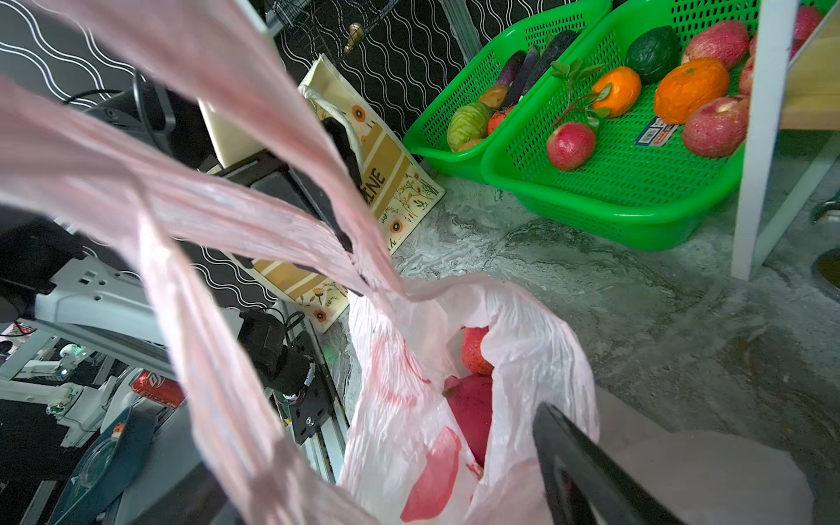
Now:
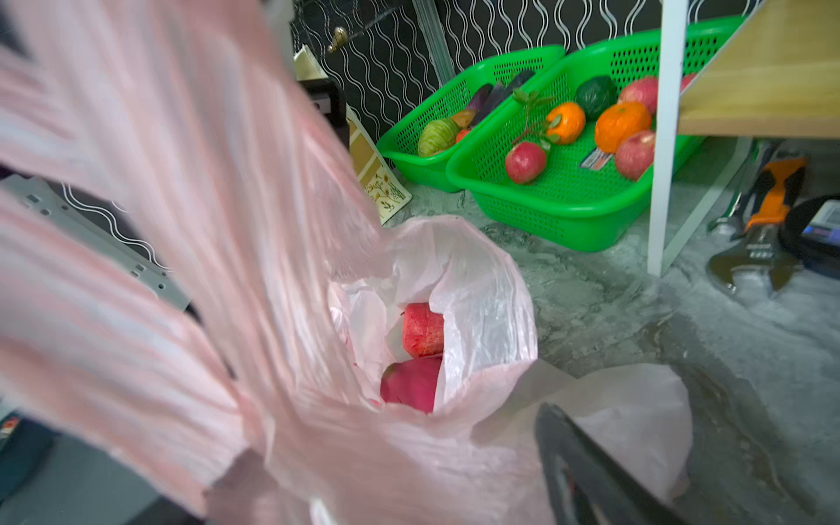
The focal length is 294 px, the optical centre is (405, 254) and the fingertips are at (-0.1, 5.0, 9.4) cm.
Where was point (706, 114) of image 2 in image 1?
[819, 106]
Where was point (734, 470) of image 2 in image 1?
out of view
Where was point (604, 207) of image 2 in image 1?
[673, 213]
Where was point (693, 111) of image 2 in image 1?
[802, 100]
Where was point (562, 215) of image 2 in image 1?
[621, 220]
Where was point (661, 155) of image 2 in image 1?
[755, 152]
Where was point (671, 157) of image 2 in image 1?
[770, 152]
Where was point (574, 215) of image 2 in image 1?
[635, 222]
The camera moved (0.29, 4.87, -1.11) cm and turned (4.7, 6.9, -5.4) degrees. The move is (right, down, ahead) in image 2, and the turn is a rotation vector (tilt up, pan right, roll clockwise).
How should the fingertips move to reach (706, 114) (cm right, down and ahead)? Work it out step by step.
Same point in image 1: (819, 106)
Lens distortion: small
Without the rotation = (819, 106) rotated by (-4.7, -6.9, 5.4) degrees = (728, 184)
Disparity in y = 184 - 114 = 70 px
Pixels from centre = 184 - 254 = -70 px
Depth = (focal length × move down - pixels from centre × move ahead) / disparity = (294 × 4.87 - (-70) × (-1.11)) / 70 = (1431.78 - 77.7) / 70 = 1354.08 / 70 = 19.3 cm
Right of the camera ≈ 19.9 cm
Down from the camera ≈ -8.6 cm
From the fingertips = (right, down, depth) - fingertips = (19.9, -8.6, 19.3) - (-0.1, 5.0, 9.4) = (20.0, -13.6, 9.9) cm
Between the fingers? no
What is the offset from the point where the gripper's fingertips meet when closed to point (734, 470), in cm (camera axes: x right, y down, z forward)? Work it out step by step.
Same point in image 1: out of view, so can't triangulate
Estimated depth ≈ 19.7 cm
Right of the camera ≈ 22.1 cm
Down from the camera ≈ 13.6 cm
From the fingertips = (right, down, depth) - fingertips = (22.1, 13.6, 19.7) - (-0.1, 5.0, 9.4) = (22.2, 8.6, 10.3) cm
Between the fingers? no
